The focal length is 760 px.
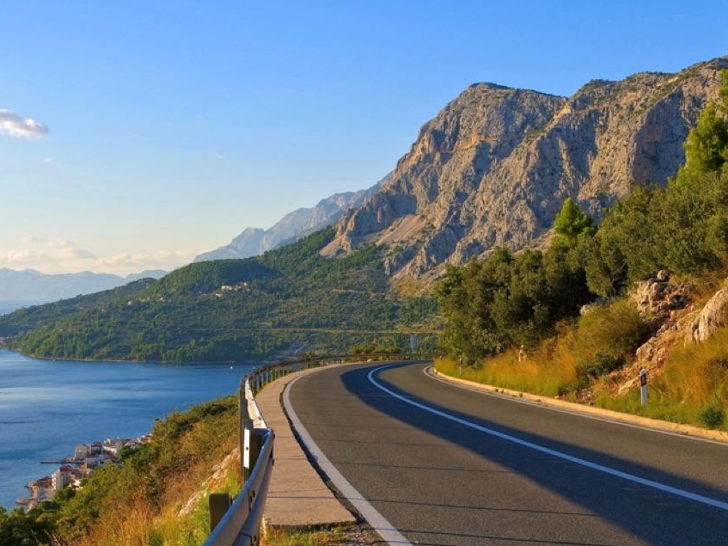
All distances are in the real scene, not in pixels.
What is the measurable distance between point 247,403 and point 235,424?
586 cm

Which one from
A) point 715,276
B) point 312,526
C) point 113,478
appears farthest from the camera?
point 113,478

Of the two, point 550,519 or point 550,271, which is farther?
point 550,271

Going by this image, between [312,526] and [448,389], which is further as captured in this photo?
[448,389]

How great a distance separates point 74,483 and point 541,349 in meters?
18.8

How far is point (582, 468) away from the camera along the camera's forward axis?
8882mm

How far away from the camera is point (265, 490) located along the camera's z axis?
205 inches

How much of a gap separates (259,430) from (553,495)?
116 inches

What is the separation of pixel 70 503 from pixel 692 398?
656 inches

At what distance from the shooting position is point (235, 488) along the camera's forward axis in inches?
308

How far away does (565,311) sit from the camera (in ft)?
84.6

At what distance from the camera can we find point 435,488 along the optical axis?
25.3 feet

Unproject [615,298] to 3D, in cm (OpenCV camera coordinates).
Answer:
(714, 72, 2207)

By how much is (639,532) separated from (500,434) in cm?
658

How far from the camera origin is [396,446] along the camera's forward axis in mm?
11108

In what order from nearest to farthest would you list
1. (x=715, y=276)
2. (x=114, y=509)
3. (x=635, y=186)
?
1. (x=114, y=509)
2. (x=715, y=276)
3. (x=635, y=186)

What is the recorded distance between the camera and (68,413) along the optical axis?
72.1 metres

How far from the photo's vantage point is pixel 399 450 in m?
10.6

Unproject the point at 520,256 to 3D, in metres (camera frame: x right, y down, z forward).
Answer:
(6.81, -0.73, 33.62)

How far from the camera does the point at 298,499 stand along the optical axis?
6987mm

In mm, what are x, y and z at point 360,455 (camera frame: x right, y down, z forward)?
(-55, 2463, 10332)

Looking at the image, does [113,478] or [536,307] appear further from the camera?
[536,307]

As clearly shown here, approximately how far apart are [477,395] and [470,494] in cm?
1537
